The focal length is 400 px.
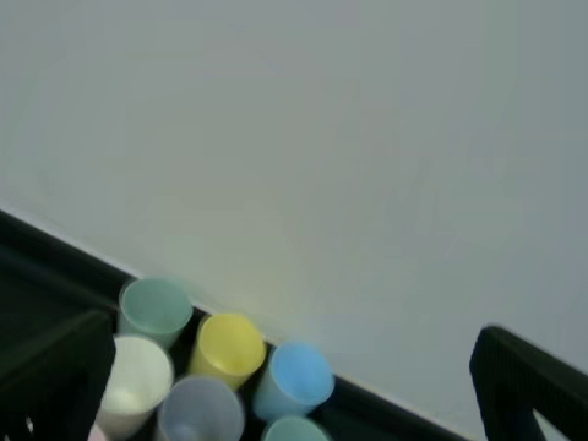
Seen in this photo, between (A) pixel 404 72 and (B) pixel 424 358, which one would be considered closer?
(A) pixel 404 72

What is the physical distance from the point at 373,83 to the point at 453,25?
7.1 centimetres

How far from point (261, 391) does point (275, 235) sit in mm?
169

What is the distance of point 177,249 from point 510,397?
0.397 metres

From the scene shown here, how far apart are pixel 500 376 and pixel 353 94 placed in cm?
28.6

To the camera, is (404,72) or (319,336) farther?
(319,336)

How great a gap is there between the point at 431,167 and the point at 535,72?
102 millimetres

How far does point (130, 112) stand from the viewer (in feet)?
1.216

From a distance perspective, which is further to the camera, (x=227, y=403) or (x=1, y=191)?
(x=1, y=191)

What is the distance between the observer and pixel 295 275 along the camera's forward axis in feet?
1.389

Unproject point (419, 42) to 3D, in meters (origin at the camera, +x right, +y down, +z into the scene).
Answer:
(0.098, -0.139, 0.314)

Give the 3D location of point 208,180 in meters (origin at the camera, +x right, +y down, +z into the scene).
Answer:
(-0.084, -0.039, 0.388)

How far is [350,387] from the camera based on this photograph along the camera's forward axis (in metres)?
0.483

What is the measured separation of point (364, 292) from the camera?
41.9cm

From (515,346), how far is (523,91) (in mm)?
300

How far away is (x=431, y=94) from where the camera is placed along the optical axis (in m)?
0.327

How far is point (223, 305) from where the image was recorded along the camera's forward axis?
1.519ft

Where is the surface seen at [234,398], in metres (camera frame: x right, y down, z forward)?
(-0.056, 0.167, 0.368)

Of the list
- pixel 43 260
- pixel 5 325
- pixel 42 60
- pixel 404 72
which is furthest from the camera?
pixel 43 260

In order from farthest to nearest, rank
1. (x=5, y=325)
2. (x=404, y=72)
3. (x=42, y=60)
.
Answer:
(x=5, y=325) → (x=42, y=60) → (x=404, y=72)

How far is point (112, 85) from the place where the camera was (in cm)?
36.1

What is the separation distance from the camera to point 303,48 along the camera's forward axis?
0.325 m

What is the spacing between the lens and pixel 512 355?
0.080 meters
